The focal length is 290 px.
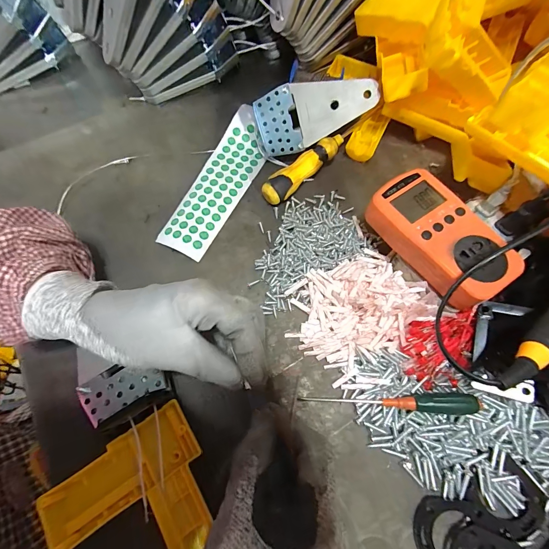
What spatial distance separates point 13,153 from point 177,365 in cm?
37.8

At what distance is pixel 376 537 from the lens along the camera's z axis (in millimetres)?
223

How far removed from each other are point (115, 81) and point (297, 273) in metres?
0.412

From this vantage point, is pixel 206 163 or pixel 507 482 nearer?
pixel 507 482

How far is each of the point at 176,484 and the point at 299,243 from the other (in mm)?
239

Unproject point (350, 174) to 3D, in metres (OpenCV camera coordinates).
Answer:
(0.095, -0.124, 0.355)

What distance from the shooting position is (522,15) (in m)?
0.334

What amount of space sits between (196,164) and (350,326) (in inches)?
10.38

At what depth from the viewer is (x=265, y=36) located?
0.400 meters

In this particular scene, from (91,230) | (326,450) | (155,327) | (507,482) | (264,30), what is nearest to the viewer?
(326,450)

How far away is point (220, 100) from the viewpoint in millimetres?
406

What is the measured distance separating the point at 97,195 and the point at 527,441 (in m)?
0.488

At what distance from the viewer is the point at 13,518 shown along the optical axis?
218 millimetres

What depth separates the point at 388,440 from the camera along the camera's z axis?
24.5 cm

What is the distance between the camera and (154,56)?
13.82 inches

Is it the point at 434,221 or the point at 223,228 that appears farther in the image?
the point at 223,228

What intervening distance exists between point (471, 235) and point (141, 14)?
15.92 inches

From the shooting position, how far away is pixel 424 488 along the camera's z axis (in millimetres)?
232

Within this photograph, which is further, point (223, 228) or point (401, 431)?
point (223, 228)

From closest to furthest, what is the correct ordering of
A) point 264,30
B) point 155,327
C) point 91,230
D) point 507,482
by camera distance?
point 155,327 < point 507,482 < point 91,230 < point 264,30

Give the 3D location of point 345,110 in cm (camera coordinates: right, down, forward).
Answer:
(8.1, -18.6, 32.5)

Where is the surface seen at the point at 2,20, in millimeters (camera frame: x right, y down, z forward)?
(-348, -325, 368)

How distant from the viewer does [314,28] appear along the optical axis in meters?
0.356
